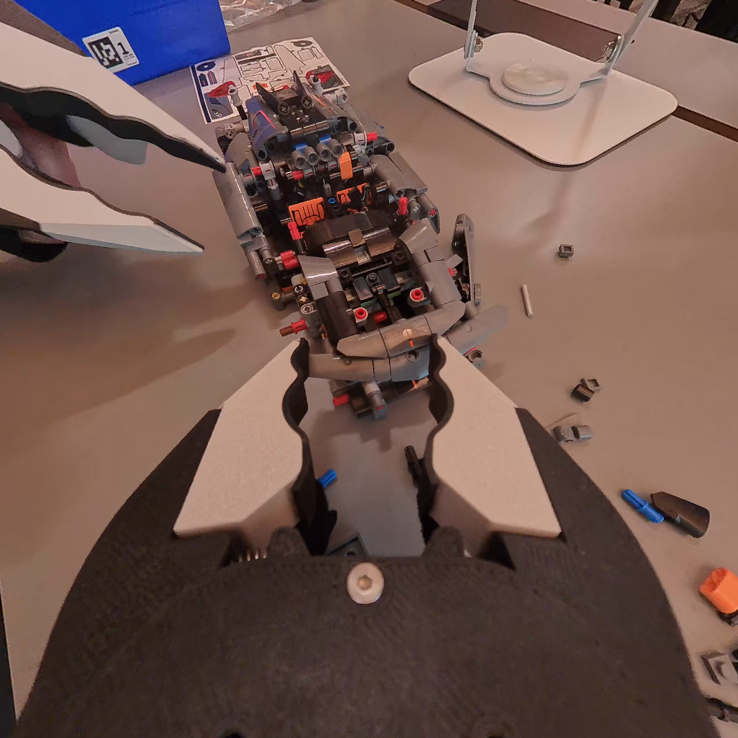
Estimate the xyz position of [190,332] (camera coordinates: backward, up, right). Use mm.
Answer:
(-206, 24, -119)

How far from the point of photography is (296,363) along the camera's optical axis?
0.11 m

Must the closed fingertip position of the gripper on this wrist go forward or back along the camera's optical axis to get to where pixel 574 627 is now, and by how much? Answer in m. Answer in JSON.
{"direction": "back", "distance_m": 0.107}

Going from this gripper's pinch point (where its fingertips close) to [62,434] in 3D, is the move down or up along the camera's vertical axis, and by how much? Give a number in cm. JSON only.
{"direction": "down", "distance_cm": 5.2}

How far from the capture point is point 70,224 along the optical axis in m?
0.14

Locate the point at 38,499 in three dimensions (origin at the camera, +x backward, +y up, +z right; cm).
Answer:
(-16.2, -6.8, -17.3)

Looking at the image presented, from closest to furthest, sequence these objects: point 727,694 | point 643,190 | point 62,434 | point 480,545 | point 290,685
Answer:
point 290,685
point 480,545
point 727,694
point 62,434
point 643,190

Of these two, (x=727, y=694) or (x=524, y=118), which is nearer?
(x=727, y=694)

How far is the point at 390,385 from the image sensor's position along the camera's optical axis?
0.17 metres

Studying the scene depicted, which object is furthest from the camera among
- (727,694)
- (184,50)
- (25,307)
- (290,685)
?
(184,50)

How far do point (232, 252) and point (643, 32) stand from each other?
538 mm

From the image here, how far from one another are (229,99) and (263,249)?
11.27 inches

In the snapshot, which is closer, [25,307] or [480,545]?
[480,545]

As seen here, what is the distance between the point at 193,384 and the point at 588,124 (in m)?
0.39

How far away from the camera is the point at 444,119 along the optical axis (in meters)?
0.30

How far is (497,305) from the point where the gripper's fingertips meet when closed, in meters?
0.07

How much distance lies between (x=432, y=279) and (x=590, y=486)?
0.12 meters

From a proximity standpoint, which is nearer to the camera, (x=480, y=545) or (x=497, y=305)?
(x=480, y=545)

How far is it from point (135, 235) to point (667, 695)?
0.738ft

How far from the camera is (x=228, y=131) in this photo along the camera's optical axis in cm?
21.8

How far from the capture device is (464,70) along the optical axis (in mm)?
336

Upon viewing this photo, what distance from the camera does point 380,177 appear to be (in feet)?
0.66

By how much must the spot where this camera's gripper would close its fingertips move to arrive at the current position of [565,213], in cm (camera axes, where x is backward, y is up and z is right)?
(-8.5, 10.5, 15.0)

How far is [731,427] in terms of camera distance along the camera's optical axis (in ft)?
0.53

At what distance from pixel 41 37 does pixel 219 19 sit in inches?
13.86

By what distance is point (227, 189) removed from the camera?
18.8 cm

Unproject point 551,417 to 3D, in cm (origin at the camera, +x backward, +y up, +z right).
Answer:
(-16.8, -2.6, 9.9)
